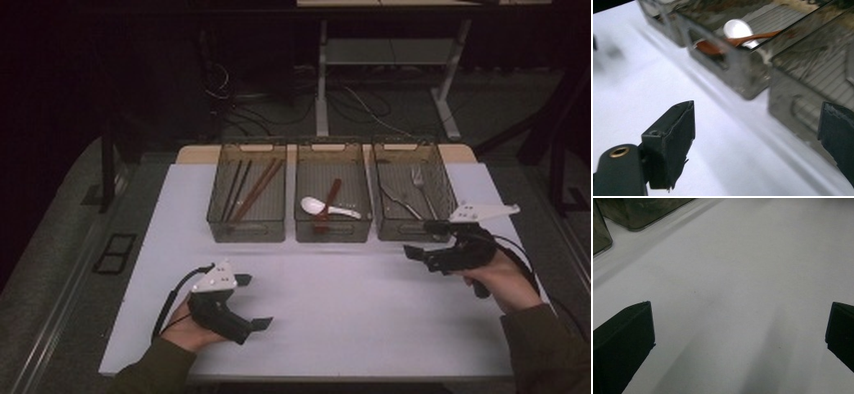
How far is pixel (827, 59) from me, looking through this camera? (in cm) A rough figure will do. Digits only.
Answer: 25
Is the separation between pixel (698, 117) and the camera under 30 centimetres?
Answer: yes
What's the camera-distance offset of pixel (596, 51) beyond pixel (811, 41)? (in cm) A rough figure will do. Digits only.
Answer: 17
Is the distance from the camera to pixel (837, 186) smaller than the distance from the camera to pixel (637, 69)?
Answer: yes
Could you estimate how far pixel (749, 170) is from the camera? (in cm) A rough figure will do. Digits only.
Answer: 17
